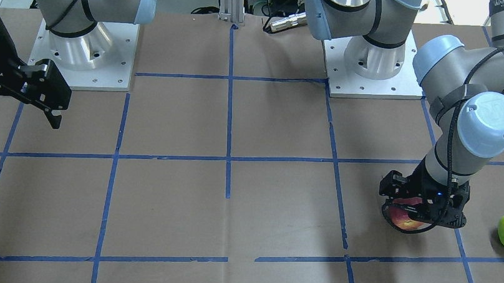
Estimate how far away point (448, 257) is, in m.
0.873
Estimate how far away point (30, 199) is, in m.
0.899
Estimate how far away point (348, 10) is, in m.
0.891
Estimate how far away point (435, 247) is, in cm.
88.7
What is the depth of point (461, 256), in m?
0.875
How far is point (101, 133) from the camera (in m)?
0.990
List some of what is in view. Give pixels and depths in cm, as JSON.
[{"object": "silver cylindrical connector", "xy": [296, 20], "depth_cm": 117.8}]
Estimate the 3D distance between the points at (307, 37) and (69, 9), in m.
0.588
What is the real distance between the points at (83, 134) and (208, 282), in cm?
45.7
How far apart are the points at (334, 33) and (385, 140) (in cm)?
26.9
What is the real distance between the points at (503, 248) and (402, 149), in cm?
29.5
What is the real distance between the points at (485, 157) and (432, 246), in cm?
34.0
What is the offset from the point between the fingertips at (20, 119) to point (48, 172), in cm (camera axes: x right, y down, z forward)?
-14.5, 4.9, 36.7
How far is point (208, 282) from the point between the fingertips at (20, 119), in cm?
42.8
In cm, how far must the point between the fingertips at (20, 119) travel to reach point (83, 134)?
43.2
